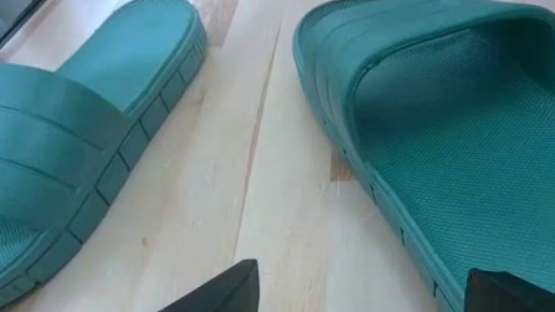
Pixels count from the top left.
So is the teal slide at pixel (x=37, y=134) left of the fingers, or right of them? left
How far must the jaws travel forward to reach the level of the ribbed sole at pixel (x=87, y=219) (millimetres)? 95
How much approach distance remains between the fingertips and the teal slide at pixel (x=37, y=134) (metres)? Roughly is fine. 0.09
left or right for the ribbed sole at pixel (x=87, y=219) left
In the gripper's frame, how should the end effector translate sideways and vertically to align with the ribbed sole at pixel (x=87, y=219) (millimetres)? left 132, down 24
